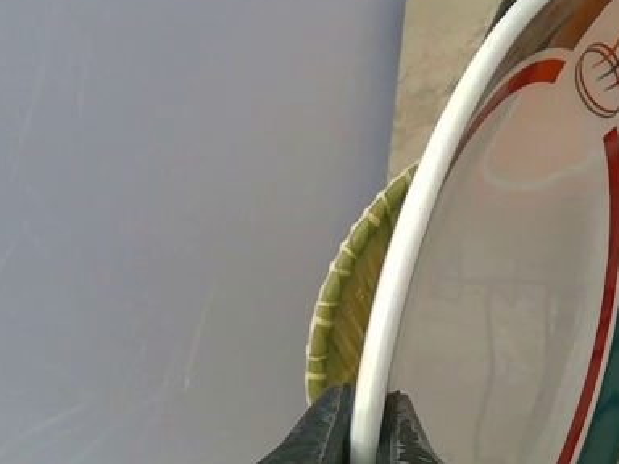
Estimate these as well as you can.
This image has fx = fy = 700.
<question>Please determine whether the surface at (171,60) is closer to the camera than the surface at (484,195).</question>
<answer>No.</answer>
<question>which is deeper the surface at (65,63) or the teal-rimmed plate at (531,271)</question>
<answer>surface at (65,63)</answer>
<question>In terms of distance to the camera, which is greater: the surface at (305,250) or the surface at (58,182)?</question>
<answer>surface at (305,250)</answer>
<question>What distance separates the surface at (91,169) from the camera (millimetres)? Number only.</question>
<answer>375</answer>
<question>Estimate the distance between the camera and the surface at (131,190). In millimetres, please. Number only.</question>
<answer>390</answer>
